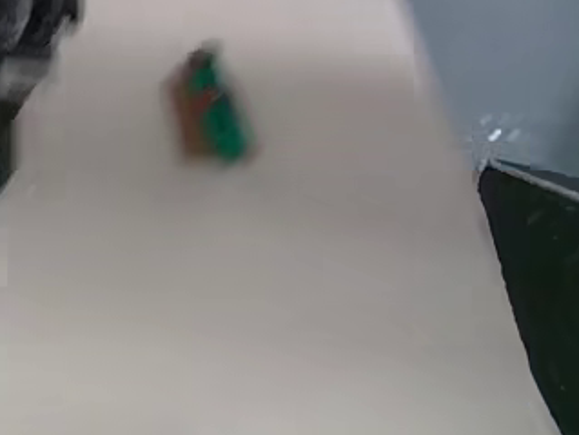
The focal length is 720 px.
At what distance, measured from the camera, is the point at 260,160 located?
257mm

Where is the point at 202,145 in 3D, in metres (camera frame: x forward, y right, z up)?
(0.249, -0.031, 0.025)

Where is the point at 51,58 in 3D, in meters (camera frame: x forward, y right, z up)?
(0.177, -0.062, 0.041)

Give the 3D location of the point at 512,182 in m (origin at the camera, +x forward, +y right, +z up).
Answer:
(0.098, 0.029, 0.005)

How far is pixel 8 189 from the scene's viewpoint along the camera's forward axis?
0.723 ft

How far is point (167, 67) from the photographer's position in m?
0.272

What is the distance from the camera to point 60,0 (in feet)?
0.604

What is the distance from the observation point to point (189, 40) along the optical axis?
0.284 meters

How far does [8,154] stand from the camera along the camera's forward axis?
8.30 inches

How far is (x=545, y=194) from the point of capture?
9.1 centimetres

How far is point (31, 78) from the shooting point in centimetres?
17.9

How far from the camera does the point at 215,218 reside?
0.779 feet
